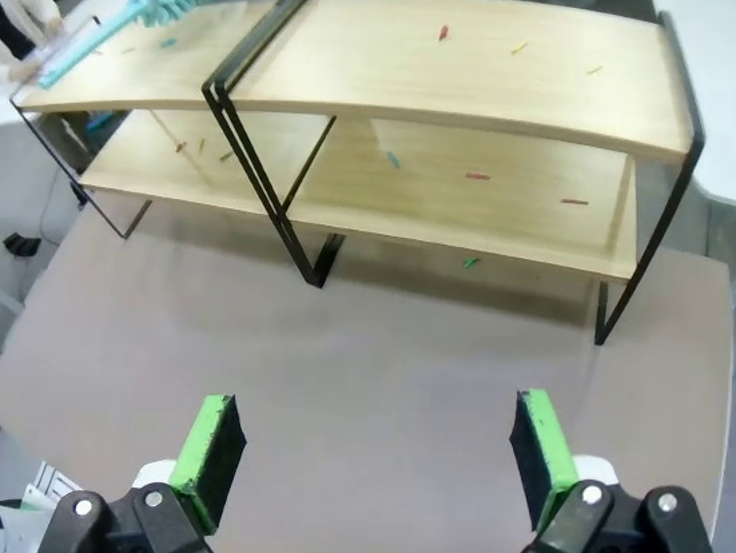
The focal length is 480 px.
### Depth ordering question: the surface at (x=409, y=416) in front of the shelves seen at (x=476, y=63) relative to the camera? True or false?
False

### Of the surface at (x=246, y=279) and the surface at (x=711, y=501), which has the smaller depth?
The surface at (x=711, y=501)

### i need the depth for the surface at (x=48, y=402)
Answer in centimeters. Spell it out.
Sixty-six centimetres

